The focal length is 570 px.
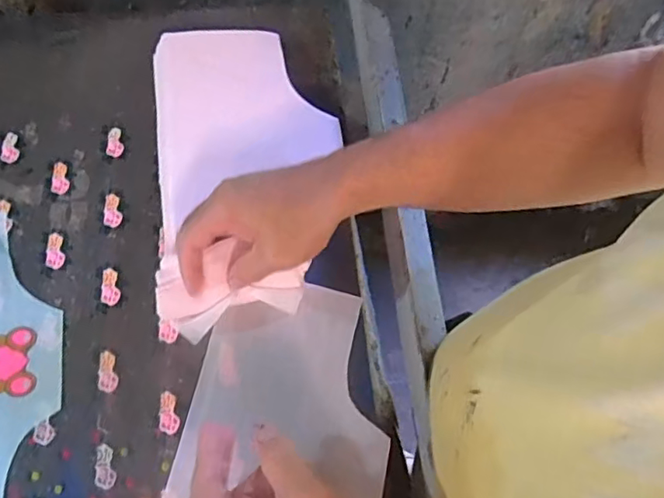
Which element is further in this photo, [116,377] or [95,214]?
[95,214]

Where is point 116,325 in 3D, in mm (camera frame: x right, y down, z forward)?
(-189, 68, 476)

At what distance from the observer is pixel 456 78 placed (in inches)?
50.81

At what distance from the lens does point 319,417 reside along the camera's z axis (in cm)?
47.3

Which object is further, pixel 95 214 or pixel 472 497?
pixel 95 214

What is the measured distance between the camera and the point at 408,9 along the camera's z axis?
3.659 ft

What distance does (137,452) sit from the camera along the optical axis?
435mm

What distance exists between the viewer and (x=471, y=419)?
0.36m

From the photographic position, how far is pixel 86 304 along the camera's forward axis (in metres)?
0.48

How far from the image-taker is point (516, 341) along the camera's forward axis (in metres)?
0.35

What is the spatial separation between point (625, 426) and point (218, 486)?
0.23 metres

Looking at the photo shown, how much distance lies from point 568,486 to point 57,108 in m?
0.55

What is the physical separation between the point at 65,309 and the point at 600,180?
1.444 ft

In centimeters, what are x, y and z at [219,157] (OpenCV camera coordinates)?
(-10.9, -8.5, 53.8)

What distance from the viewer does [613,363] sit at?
27.4 cm

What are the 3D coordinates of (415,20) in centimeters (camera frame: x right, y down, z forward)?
(15.2, -43.2, 113.9)

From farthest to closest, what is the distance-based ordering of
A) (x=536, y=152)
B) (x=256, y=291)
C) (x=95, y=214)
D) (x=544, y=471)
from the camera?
(x=95, y=214)
(x=256, y=291)
(x=536, y=152)
(x=544, y=471)

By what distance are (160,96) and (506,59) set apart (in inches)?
35.55

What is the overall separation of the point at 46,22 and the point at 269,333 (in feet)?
1.42

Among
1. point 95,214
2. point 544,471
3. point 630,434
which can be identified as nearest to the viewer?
point 630,434

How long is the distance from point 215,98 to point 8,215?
0.23m

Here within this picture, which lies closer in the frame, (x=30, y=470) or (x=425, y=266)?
(x=30, y=470)

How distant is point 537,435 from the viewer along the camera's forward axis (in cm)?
30.7
